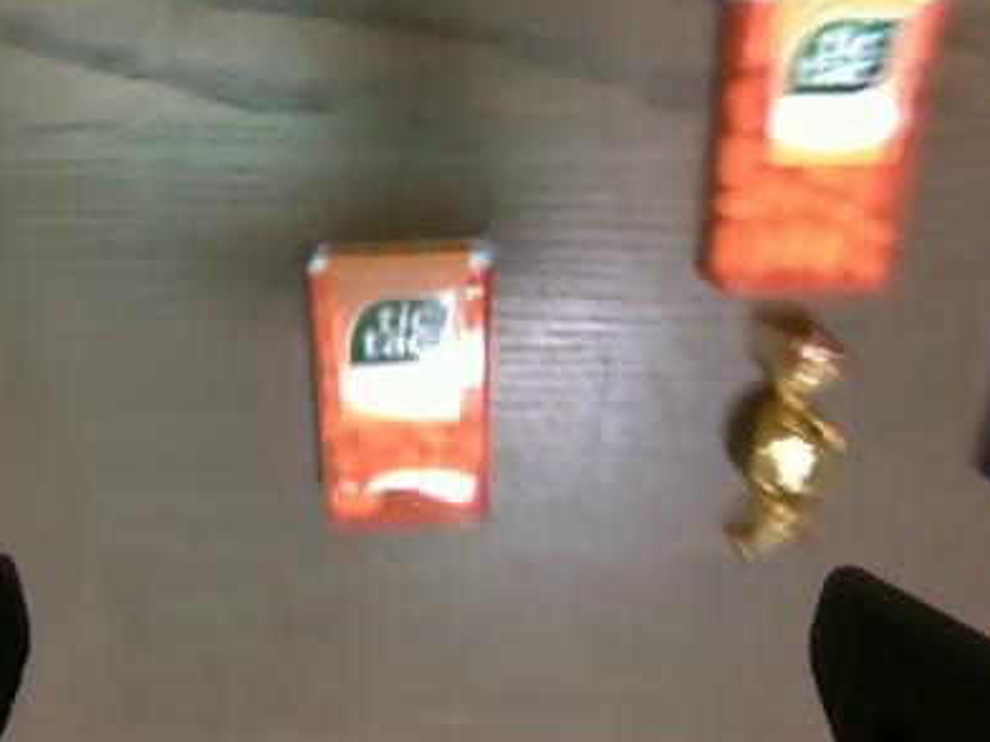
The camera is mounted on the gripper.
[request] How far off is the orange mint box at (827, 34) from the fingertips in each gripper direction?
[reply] 8 centimeters right, 5 centimeters up and 11 centimeters forward to reach the orange mint box at (827, 34).
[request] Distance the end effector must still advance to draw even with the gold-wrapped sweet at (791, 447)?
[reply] About 10 centimeters.
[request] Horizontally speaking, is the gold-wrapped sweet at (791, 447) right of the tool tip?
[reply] Yes
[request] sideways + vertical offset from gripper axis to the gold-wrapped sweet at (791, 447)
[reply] The sideways and vertical offset from the gripper's axis to the gold-wrapped sweet at (791, 447) is 9 centimeters right and 4 centimeters down.
